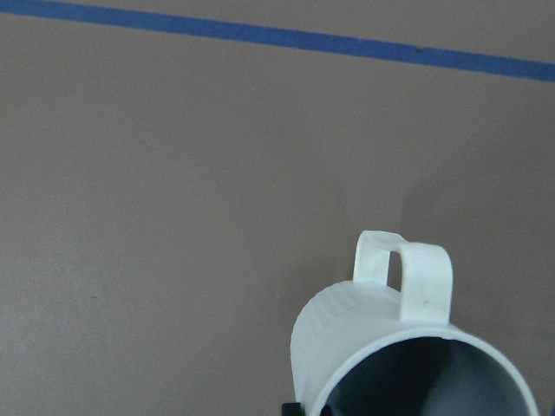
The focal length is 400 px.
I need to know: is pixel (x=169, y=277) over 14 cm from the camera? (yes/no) yes
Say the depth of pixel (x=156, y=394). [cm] Roughly 28.5 cm from the viewpoint.
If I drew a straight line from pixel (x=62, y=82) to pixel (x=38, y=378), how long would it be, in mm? 209 mm or so.
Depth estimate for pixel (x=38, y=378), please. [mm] Pixel (x=38, y=378) sits about 291 mm away.
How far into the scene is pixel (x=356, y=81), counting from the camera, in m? Roughly 0.234 m.
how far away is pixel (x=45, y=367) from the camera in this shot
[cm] It's about 28.8 cm away.
